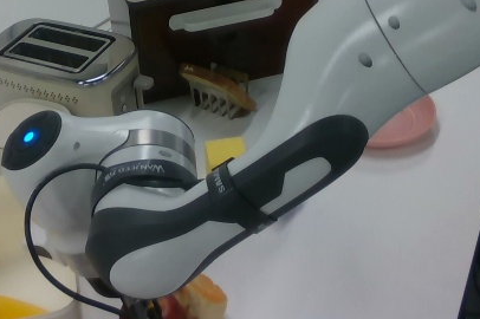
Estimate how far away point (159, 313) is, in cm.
81.0
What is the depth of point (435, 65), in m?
0.54
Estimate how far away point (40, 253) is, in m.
0.78
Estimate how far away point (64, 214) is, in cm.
67.0
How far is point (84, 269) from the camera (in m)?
0.73
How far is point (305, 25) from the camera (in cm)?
58.3
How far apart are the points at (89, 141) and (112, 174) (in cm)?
3.9
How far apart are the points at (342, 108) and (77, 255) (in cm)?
31.8
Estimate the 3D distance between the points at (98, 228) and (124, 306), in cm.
24.5
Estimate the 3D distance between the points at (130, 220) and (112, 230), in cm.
1.7
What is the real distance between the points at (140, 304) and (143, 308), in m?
0.008
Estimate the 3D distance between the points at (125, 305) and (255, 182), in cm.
33.0
